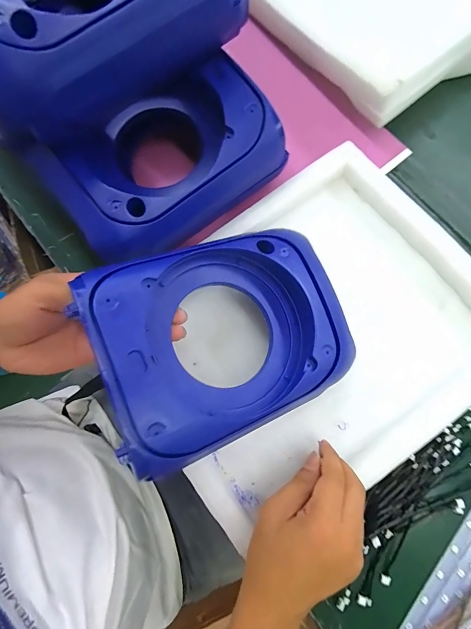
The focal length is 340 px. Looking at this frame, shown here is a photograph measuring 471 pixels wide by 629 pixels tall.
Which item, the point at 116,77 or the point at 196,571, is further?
the point at 196,571

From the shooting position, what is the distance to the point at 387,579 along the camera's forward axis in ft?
1.071

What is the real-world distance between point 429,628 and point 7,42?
1.962ft

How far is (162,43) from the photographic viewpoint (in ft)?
0.895

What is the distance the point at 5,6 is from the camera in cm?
23.1

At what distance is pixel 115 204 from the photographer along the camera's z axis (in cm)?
31.3

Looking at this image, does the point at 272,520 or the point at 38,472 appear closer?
the point at 272,520

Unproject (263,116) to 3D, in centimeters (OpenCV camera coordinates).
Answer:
(2.8, -19.4, 33.0)

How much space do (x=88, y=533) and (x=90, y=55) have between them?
43.0 cm

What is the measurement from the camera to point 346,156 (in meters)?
0.378

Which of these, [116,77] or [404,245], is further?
[404,245]

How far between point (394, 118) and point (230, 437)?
0.411 m

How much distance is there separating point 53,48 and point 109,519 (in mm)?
424

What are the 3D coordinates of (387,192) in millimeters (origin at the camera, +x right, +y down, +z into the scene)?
(176, -140, 388)

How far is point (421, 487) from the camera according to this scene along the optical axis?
0.337 m

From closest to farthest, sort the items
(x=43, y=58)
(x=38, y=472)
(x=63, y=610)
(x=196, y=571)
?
1. (x=43, y=58)
2. (x=63, y=610)
3. (x=38, y=472)
4. (x=196, y=571)

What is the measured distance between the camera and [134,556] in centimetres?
36.2

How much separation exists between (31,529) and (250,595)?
0.711ft

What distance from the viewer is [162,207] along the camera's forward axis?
12.57 inches

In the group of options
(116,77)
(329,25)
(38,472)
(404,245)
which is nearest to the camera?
(116,77)

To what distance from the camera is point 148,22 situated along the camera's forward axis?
25.6 centimetres

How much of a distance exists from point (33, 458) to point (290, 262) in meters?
0.344

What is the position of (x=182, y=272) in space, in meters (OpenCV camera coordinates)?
(-0.046, -0.036, 0.292)
